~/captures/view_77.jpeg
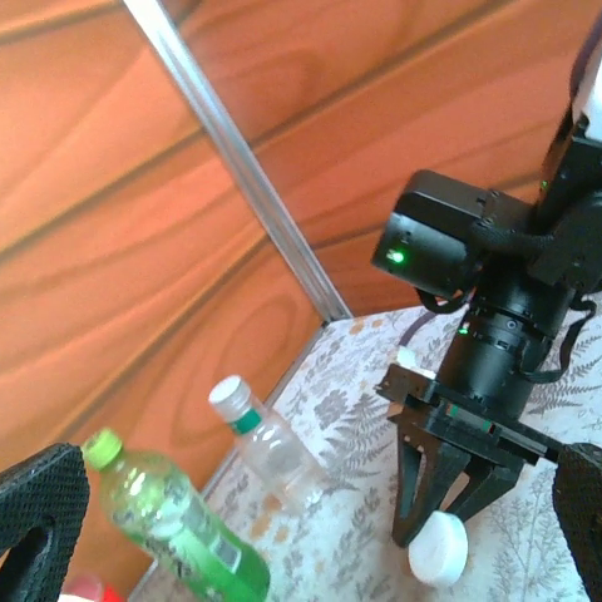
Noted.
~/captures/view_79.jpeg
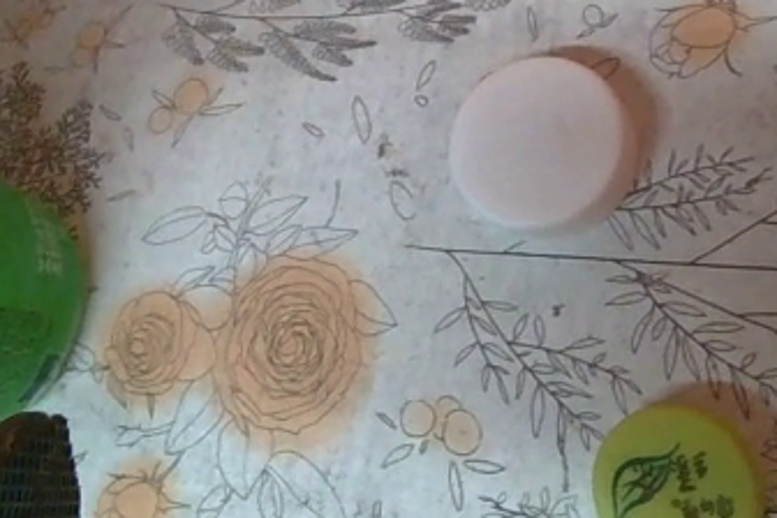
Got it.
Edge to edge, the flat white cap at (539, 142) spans 4.0 centimetres.
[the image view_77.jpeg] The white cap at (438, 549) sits 27.3 centimetres from the camera.
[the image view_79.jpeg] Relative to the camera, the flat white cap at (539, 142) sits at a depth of 19.2 centimetres.
